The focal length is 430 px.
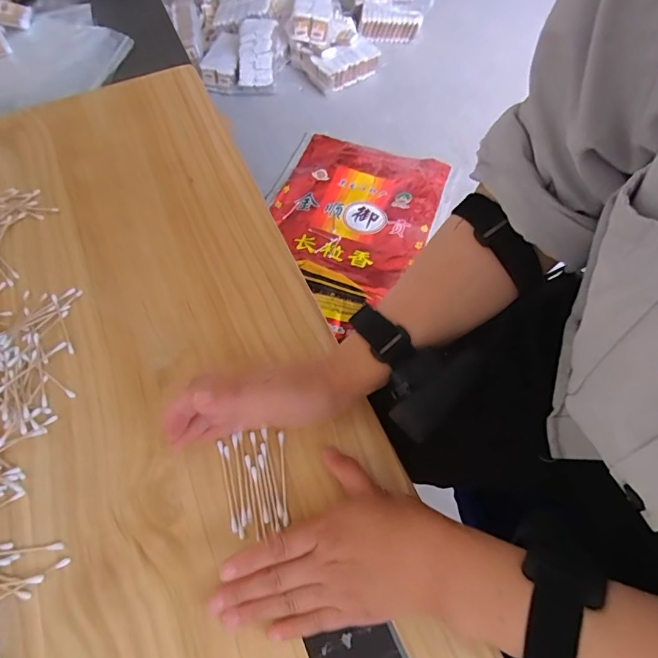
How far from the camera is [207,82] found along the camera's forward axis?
54.10 inches

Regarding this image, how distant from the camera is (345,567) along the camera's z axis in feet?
0.927

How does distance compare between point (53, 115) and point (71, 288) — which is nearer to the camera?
point (71, 288)

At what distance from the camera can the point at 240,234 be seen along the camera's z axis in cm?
46.9

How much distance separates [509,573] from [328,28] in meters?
1.562

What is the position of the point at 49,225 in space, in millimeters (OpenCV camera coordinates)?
(-325, -121, 468)

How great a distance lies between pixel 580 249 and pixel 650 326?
0.109 metres

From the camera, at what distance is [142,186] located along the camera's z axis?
1.616 feet

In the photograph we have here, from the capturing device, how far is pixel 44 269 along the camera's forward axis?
16.89 inches

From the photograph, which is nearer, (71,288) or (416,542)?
(416,542)

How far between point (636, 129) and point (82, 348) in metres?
0.432

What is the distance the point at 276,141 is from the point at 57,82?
66.2 centimetres

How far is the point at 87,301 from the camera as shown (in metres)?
0.415

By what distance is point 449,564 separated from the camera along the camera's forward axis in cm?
24.8

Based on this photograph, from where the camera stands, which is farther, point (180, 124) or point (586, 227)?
point (180, 124)

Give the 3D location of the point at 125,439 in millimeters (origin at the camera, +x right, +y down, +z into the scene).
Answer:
(-174, 94, 350)

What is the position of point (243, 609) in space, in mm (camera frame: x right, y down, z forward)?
(-60, 192, 291)

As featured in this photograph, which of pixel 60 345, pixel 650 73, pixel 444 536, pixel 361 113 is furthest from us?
pixel 361 113

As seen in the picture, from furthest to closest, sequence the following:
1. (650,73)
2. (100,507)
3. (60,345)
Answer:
(60,345) → (100,507) → (650,73)

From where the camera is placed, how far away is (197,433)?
33.4cm

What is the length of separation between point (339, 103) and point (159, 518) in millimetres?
1387

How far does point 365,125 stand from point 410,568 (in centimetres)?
134.7

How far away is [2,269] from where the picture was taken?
1.395 feet
